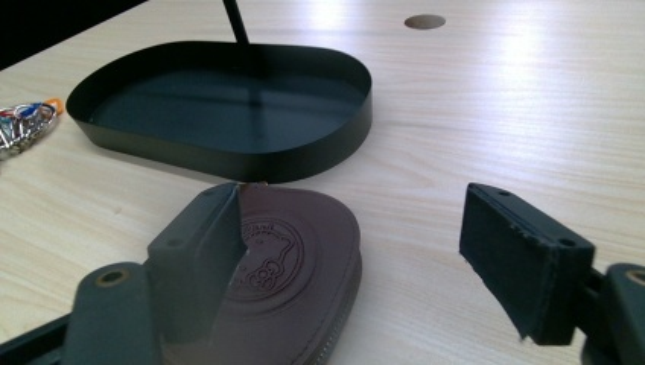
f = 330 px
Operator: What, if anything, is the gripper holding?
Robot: The gripper isn't holding anything; its jaws are open, with one of them over or beside a dark brown case.
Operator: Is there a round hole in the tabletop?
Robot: Yes, there is a round hole near the far side of the tabletop.
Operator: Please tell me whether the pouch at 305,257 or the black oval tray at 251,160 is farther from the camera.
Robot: The black oval tray is further away.
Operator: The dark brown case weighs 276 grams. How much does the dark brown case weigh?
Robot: The dark brown case weighs 276 grams.
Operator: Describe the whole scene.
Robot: An open black gripper is positioned over a pale wood-grain table. A dark brown zippered case with an embossed cartoon face sits by its left jaw, and a dark oval tray with a thin upright post stands behind it. At the left edge is a small cluster of shiny items with a bit of orange, and there is a round hole in the table near the back.
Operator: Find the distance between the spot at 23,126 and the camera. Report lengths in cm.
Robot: Depth: 31.6 cm.
